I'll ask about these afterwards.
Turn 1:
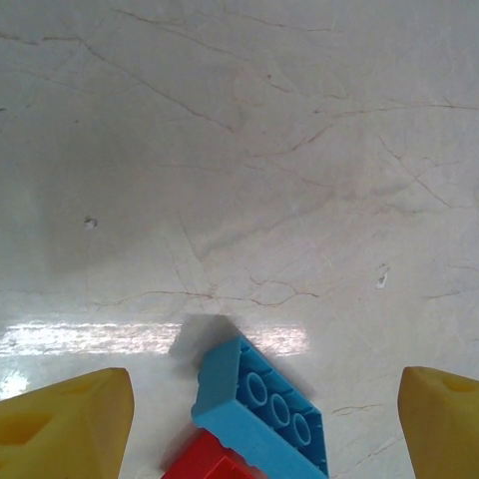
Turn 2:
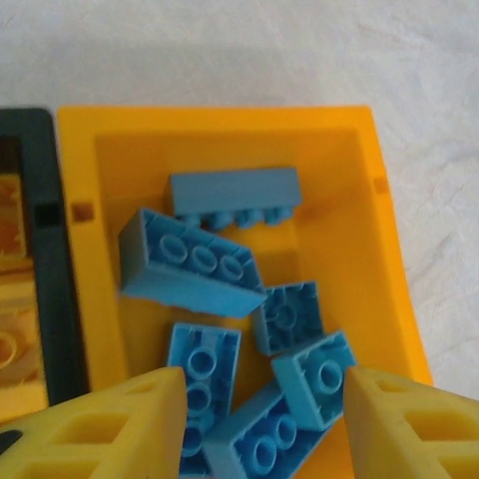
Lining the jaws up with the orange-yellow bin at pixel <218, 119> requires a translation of 1.6 centimetres to the left and 5.0 centimetres up.
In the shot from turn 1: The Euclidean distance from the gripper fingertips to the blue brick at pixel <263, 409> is 7.0 centimetres.
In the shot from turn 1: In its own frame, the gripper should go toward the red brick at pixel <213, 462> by 2.0 centimetres to the left and 7.2 centimetres down.
